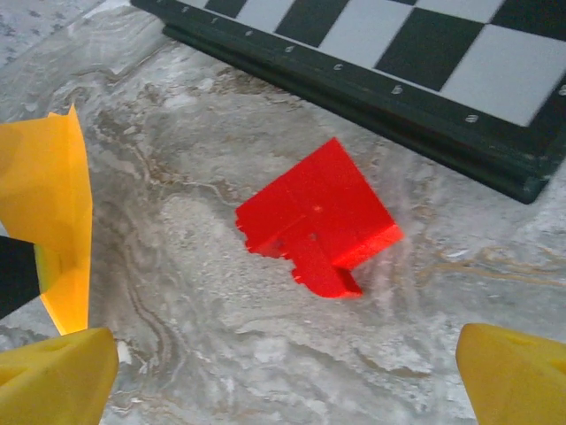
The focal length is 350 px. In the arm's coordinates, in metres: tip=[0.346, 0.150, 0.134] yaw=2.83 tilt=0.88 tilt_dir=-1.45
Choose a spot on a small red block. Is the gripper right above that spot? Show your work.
Small red block: at (318, 221)
Spot straight below the gripper: (383, 336)
Gap right in the picture ~ -0.022 m
Gap up in the picture ~ 0.060 m
Picture right, in the arm's axes = (cos(yaw), sin(yaw)) = (cos(2.83), sin(2.83)) = (-0.952, 0.307)
Picture up, in the arm's axes = (-sin(yaw), cos(yaw)) = (-0.307, -0.952)
Move = gap right * picture right + gap up * picture up = -0.022 * (-0.952, 0.307) + 0.060 * (-0.307, -0.952) = (0.003, -0.064) m
Goal = tip + move = (0.346, 0.150) + (0.003, -0.064) = (0.349, 0.086) m
Distance to move = sqrt(0.003**2 + (-0.064)**2) = 0.064 m
Lined up (within 0.02 m)? 0.064 >= 0.02, so no
